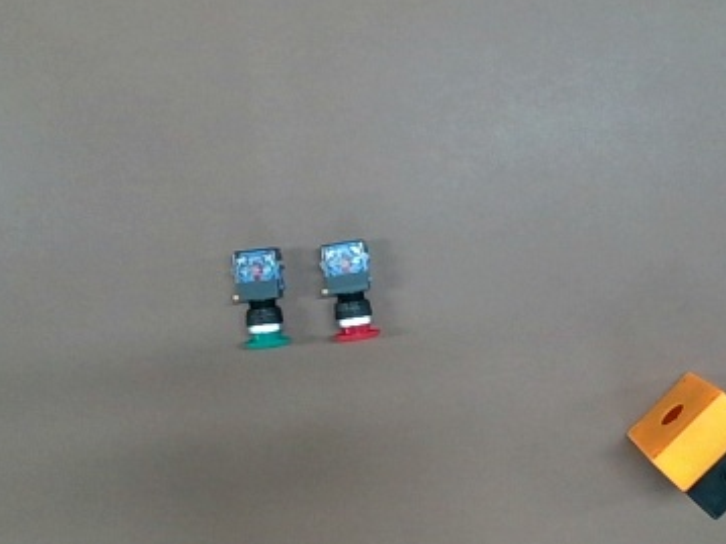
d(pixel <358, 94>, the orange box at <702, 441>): 0.368 meters
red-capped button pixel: <348, 288>
